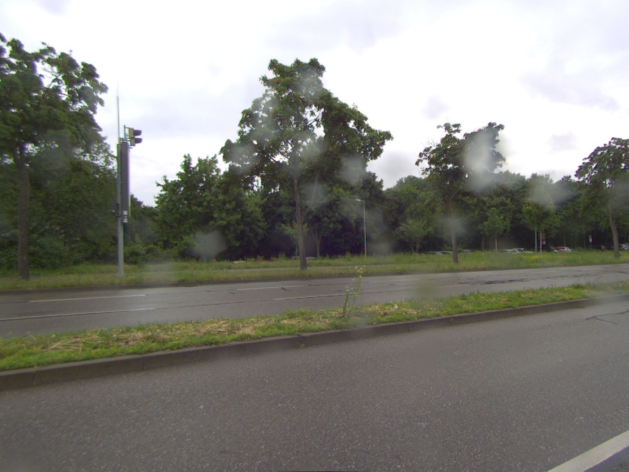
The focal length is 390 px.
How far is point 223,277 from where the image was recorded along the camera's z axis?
17180mm

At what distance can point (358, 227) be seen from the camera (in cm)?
4590

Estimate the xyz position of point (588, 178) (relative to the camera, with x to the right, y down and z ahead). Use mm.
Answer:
(27968, -5597, 38799)

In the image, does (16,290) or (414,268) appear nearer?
(16,290)

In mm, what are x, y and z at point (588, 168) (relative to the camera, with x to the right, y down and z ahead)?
(29383, -6958, 40824)

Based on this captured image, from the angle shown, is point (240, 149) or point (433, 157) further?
point (433, 157)

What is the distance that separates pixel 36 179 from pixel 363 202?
3558 cm

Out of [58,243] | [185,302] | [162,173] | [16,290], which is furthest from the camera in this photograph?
[162,173]

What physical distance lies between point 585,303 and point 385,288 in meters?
5.30

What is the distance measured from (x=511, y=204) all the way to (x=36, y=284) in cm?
6817

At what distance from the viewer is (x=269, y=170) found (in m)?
23.6

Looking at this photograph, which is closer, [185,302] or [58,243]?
[185,302]

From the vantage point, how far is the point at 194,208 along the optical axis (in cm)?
3501

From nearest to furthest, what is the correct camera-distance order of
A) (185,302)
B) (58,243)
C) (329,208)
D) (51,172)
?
(185,302)
(51,172)
(58,243)
(329,208)

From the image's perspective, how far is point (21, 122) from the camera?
525 inches

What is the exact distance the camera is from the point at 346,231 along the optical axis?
151 ft

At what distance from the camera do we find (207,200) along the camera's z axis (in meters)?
35.6

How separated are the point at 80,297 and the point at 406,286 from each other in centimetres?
1001

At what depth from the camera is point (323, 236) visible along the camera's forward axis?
46.4 metres

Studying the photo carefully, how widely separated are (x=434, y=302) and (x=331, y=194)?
3368cm

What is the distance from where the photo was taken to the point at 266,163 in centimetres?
2169

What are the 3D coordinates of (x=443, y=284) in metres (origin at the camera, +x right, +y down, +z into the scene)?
(4.45, 1.62, 13.20)

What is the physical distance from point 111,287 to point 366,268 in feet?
40.3
